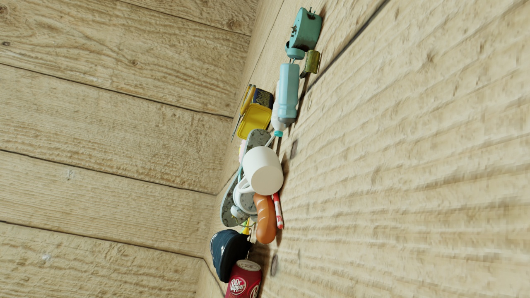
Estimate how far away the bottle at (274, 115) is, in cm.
84.5
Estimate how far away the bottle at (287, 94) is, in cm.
78.3
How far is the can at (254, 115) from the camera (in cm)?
117.0
